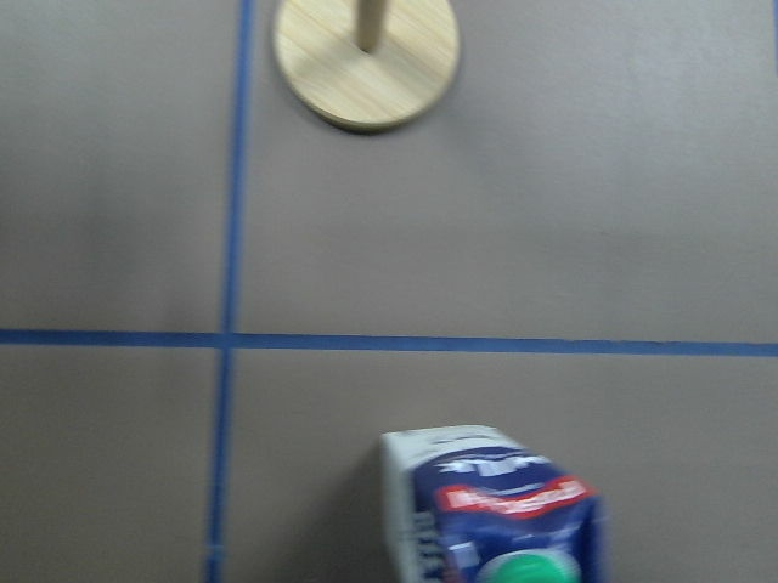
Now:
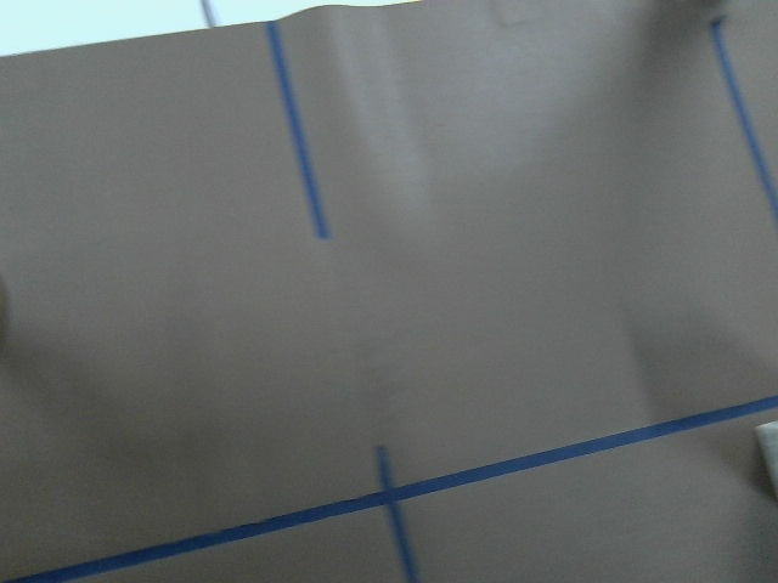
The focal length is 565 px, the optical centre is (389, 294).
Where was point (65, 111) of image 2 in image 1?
out of view
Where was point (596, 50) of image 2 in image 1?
out of view
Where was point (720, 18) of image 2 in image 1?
out of view
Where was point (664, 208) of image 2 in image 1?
out of view
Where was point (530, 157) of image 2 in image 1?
out of view
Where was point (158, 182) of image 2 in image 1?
out of view
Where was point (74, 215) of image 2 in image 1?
out of view
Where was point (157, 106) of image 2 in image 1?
out of view
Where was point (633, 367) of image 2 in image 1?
out of view
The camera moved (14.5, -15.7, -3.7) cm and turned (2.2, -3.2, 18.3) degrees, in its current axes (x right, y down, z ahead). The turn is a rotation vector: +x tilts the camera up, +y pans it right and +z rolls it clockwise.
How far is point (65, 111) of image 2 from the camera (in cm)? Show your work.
Match in image 1: out of view, so can't triangulate
Estimated depth: about 46.1 cm
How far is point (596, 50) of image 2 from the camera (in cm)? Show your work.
Match in image 1: out of view, so can't triangulate
Estimated depth: about 47.2 cm
